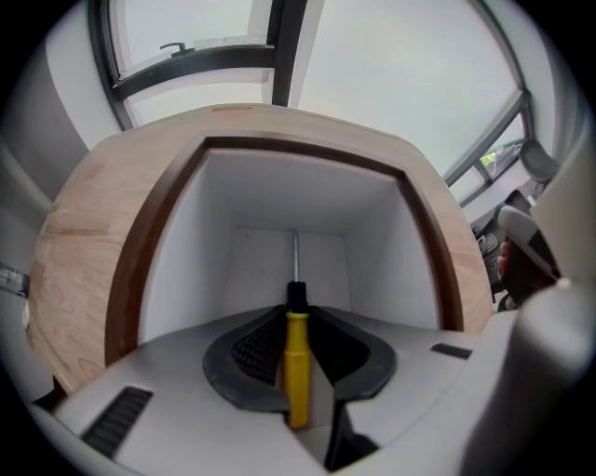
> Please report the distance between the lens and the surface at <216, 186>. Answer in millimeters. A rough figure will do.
78 mm.
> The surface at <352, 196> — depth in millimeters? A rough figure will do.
90 mm.
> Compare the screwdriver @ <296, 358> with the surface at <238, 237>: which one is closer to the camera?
The screwdriver @ <296, 358>.
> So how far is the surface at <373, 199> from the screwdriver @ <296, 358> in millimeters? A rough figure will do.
138 mm.
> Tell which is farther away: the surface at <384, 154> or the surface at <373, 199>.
The surface at <384, 154>.
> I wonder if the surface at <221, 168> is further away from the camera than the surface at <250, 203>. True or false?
False.
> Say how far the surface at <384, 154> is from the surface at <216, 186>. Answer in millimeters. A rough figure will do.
376 mm.
